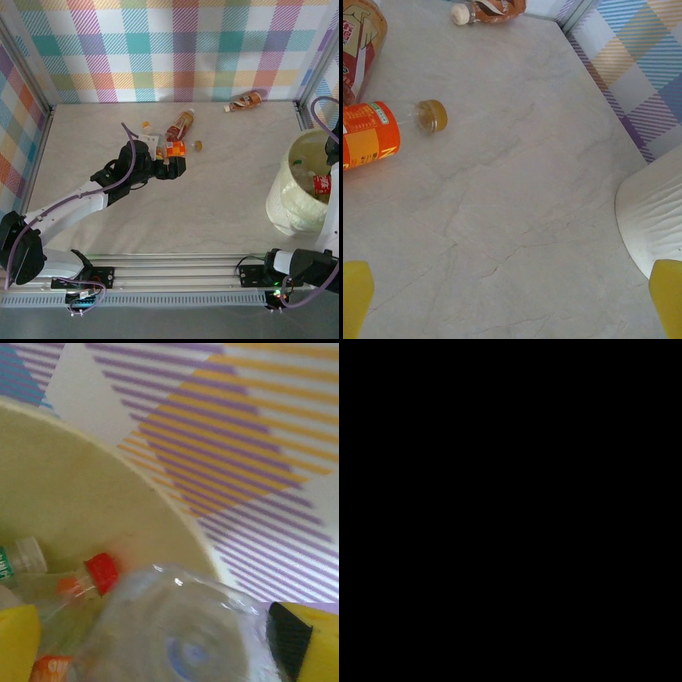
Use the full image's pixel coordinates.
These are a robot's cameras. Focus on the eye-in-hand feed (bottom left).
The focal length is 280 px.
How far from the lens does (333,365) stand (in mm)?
128

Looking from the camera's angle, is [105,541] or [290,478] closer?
[290,478]

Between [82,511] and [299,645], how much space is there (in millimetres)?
146

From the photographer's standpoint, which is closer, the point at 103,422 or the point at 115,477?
the point at 115,477

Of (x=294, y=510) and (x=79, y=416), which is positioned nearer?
(x=294, y=510)

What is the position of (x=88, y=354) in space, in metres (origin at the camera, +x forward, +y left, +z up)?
(0.208, 0.062, 0.121)

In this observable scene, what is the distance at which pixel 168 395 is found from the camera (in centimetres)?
18.5

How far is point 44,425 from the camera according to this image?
0.122 metres

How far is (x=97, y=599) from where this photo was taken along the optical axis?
214 mm

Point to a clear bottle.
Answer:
(187, 626)

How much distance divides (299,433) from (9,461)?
0.155 meters

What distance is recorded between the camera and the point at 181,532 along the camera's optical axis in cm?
15.8

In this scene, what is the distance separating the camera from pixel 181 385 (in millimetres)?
176

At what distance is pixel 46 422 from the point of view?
121 millimetres

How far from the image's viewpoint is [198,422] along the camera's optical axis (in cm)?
18.3

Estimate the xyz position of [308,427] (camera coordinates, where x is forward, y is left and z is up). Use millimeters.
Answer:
(147, -71, 44)

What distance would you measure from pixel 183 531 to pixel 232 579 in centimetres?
10.9

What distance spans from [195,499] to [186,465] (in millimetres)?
29

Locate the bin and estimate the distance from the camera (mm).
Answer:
(32, 470), 151 mm
